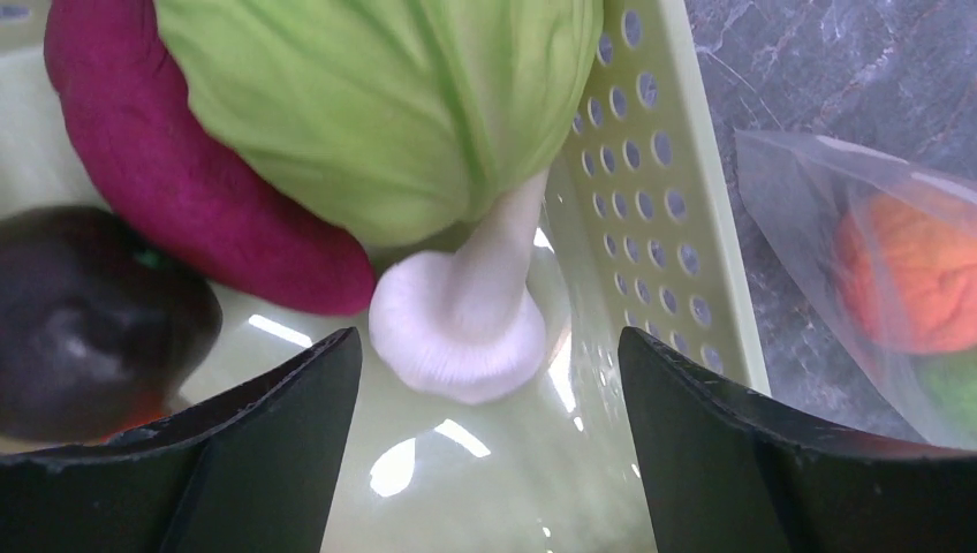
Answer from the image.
Operator: The eggplant doesn't move. Which way, right or left, does the basket located at (507, 475) need to travel in the image to reach it?
[A] right
[B] left
Robot: [B] left
Operator: To bring the eggplant to the cabbage, is the motion to the right or to the left in the image?
[A] right
[B] left
Robot: [A] right
Operator: camera-relative depth of the basket located at (507, 475) versus the eggplant: closer or farther?
[A] closer
[B] farther
Robot: [B] farther
